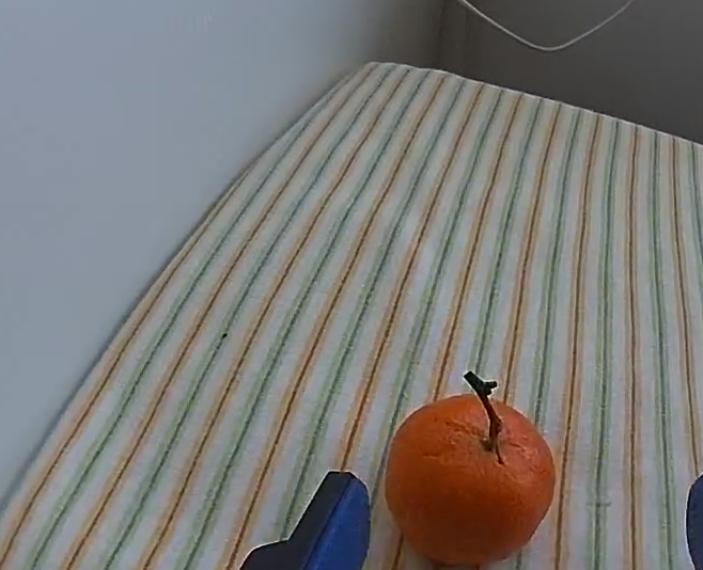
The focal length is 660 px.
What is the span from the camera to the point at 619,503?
0.145 metres

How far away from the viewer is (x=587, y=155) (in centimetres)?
25.6

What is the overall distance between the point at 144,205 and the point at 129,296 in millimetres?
27

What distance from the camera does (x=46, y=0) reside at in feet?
0.396

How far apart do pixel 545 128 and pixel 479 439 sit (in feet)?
0.599

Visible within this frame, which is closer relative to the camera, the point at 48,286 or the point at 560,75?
the point at 48,286

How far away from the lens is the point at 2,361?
0.141 meters

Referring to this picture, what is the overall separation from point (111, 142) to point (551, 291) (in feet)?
0.450

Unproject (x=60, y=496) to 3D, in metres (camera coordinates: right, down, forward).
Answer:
(-0.075, 0.049, 0.146)

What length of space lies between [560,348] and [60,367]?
0.461ft

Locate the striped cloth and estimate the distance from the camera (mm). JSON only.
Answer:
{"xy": [650, 268], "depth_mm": 207}

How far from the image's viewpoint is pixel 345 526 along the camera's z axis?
104 mm

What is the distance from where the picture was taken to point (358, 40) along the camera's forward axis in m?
0.309

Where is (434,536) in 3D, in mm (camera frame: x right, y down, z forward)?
(15, 51, 127)

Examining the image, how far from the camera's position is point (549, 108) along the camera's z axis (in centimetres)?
28.2

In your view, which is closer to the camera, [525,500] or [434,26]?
[525,500]

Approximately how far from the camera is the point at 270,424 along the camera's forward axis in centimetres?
16.3

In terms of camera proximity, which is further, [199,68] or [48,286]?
[199,68]
